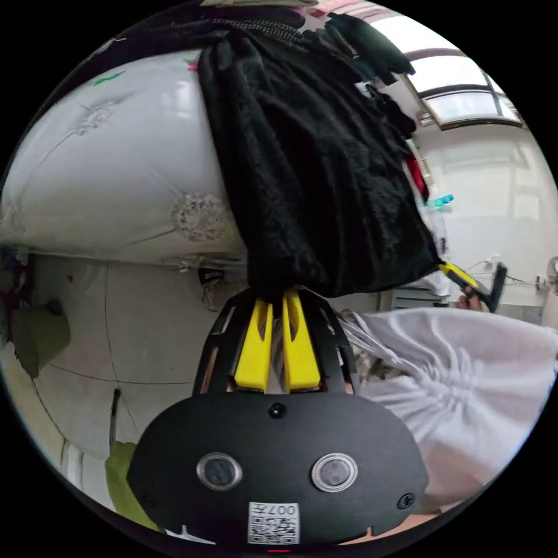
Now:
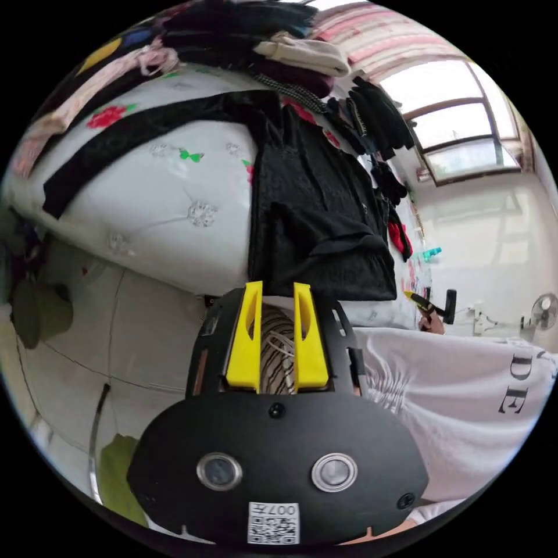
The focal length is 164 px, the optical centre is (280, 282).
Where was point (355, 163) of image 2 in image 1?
[353, 83]
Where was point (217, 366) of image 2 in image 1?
on the gripper
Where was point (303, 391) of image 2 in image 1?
on the gripper
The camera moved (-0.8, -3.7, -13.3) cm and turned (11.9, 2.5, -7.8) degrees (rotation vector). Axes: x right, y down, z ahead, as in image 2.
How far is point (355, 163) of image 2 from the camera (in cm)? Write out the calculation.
Same point in image 1: (353, 83)
Lens distortion: too large to triangulate
Depth by eye ≈ 43.2 cm
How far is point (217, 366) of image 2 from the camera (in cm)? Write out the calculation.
Same point in image 1: it moves with the camera, so can't triangulate
Depth by eye ≈ 6.3 cm
